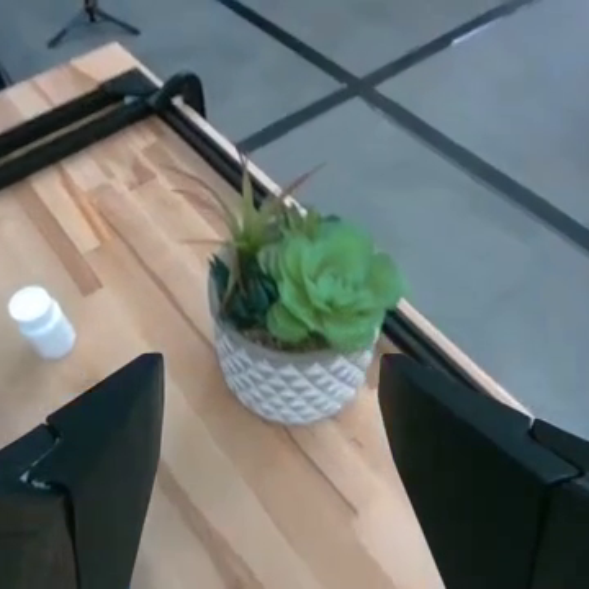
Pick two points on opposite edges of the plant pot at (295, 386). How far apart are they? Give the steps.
Real size ~ 12.2 cm
Edge pixels: (215, 342), (354, 395)
Size in the image = sqrt((354 - 215)**2 + (395 - 342)**2) = 149 px
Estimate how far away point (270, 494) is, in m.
0.427
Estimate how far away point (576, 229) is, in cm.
161.2
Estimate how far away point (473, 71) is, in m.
2.083
